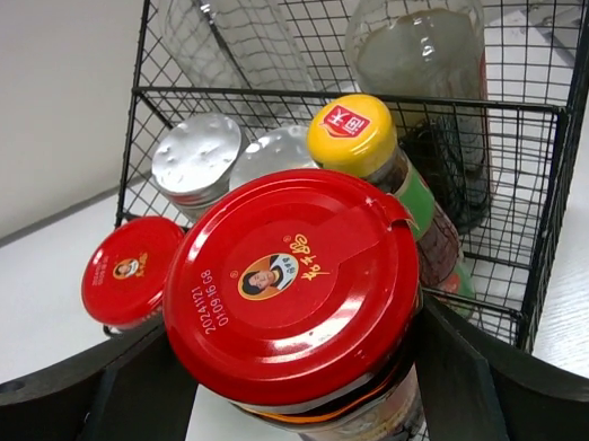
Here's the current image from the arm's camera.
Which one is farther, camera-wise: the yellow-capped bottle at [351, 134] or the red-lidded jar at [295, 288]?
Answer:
the yellow-capped bottle
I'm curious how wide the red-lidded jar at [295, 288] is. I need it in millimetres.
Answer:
58 millimetres
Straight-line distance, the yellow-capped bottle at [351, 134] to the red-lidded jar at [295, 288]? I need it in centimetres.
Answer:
7.5 centimetres
